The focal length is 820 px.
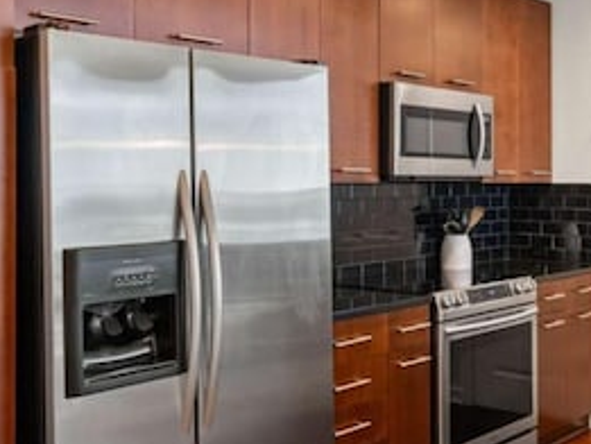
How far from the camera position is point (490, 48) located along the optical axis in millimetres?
3981

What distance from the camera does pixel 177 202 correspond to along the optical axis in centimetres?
233

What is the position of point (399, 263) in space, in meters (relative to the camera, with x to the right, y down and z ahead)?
(0.51, 0.20, 3.99)

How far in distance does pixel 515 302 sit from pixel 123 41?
2.13 meters

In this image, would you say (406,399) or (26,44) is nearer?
(26,44)

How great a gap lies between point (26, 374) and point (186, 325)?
400 mm

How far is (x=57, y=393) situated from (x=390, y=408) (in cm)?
136

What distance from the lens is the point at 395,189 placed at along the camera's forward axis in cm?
399

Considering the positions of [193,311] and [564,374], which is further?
[564,374]

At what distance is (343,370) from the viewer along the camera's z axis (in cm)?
293

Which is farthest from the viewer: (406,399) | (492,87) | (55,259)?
(492,87)

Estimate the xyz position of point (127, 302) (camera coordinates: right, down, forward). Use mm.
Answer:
(-423, 208, 2295)

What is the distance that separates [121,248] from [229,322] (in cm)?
41

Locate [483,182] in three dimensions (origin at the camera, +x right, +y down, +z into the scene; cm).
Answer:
(102, -21, 433)

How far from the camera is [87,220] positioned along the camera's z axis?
217 centimetres

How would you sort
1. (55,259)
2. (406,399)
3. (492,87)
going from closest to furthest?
(55,259), (406,399), (492,87)

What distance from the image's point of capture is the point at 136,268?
226 cm

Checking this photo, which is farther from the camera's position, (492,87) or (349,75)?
(492,87)

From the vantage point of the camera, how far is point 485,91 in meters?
3.96

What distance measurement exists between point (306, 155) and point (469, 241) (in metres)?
1.74

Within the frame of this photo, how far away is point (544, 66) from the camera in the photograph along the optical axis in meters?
4.34

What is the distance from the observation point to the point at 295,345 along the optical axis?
2.63 metres

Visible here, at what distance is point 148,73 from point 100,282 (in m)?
0.55
